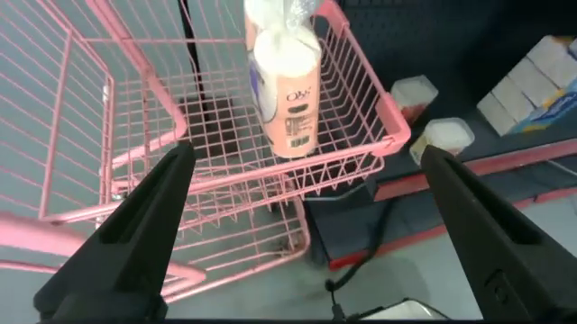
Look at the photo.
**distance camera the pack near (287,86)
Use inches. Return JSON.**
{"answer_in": 12.7}

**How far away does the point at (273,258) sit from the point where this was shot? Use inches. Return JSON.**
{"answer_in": 36.6}

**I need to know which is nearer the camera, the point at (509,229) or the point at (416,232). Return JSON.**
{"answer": "point at (509,229)"}

